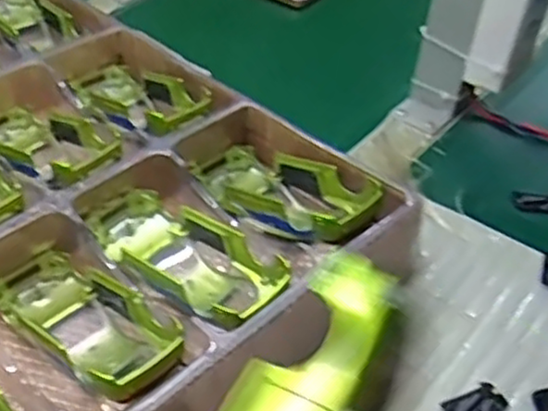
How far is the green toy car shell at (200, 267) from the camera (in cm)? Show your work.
Edges: (107, 203), (266, 305)
Real size ≈ 11.3 cm
Size in pixels = √((266 − 107)² + (305 − 203)²) = 189 px
Focal length ≈ 710 px
Distance = focal length × real size ÷ size in pixels = 710 × 11.3 ÷ 189 = 42.4 cm
